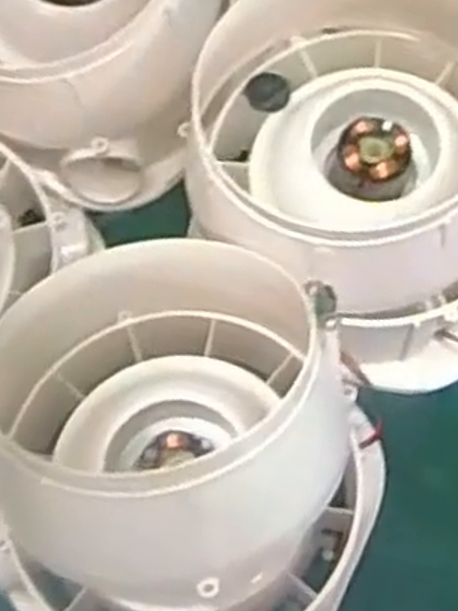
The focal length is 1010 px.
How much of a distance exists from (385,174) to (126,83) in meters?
0.104

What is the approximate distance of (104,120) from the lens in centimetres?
40.6

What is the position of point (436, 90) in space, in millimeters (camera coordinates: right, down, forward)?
(82, -84, 406)

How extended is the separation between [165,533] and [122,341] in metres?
0.094

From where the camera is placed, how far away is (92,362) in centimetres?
37.6

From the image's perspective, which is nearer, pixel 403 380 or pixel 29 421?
pixel 29 421

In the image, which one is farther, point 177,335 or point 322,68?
point 322,68

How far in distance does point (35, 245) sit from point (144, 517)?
0.138m

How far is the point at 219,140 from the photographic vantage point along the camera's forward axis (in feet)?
1.350

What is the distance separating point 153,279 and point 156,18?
96 mm

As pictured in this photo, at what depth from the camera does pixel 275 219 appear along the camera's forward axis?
355mm

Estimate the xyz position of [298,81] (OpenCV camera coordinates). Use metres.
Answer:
(0.028, -0.091, 0.421)

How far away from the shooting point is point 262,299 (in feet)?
1.281

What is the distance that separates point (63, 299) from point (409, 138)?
143 mm

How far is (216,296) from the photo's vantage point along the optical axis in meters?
0.389

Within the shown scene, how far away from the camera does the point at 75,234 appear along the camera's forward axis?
0.403m

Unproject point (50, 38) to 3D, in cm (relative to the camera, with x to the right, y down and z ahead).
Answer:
(-7.4, -11.0, 42.3)

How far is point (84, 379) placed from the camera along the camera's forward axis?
1.229 ft

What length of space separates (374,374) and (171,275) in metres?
0.096

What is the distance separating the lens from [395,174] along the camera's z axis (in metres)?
0.384
